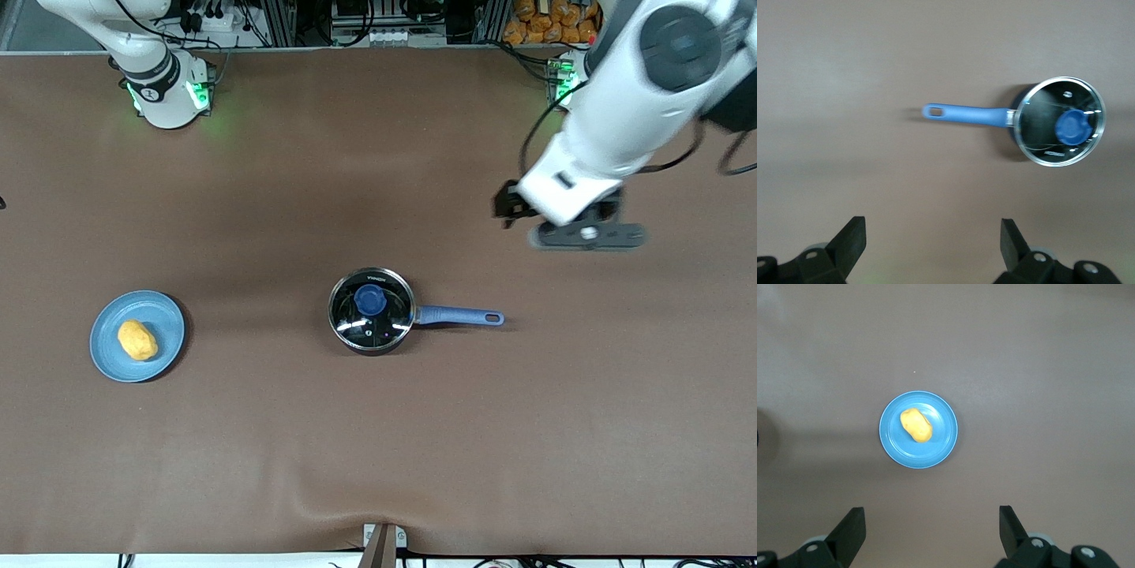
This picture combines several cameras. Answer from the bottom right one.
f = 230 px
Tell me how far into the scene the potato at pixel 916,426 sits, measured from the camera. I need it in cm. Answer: ~54.3 cm.
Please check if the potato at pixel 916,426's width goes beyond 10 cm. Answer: No.
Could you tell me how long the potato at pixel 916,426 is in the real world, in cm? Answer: ~9.3 cm.
